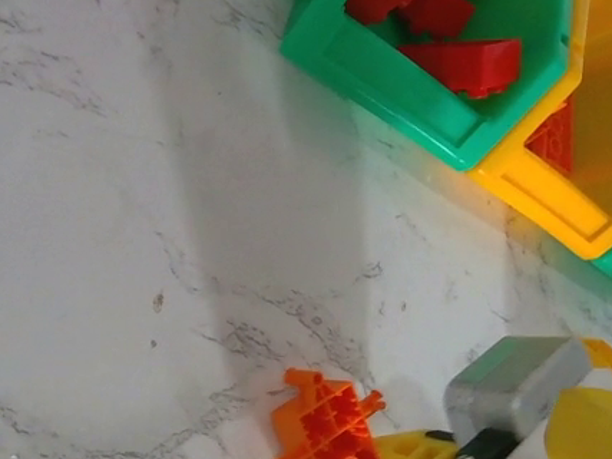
what is distance of the spot at (169, 379) to the camera

~0.215 meters

what is distance of the spot at (22, 379) to the camera

~0.183 meters

Does the spot at (480, 276) or the spot at (9, 91) sit farther from the camera?

The spot at (480, 276)

Can you tell how far the spot at (244, 91) is from the camera?

~0.259 meters

